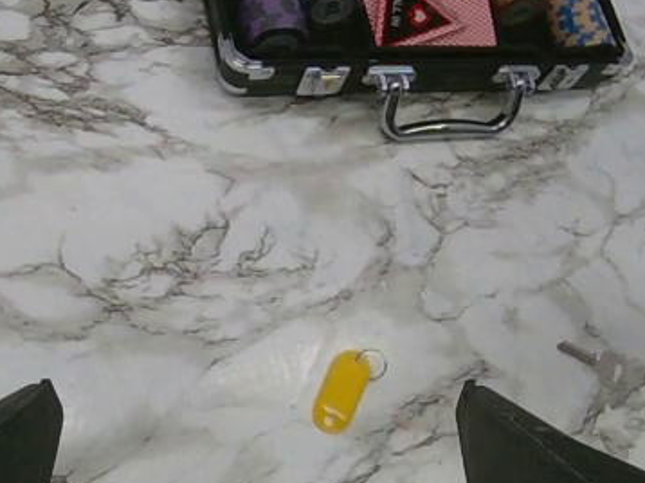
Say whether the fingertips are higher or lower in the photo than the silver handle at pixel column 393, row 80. lower
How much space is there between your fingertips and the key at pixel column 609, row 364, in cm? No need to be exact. 38 cm
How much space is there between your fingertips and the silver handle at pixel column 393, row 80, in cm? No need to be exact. 33 cm
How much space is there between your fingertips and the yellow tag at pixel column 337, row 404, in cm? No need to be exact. 25 cm
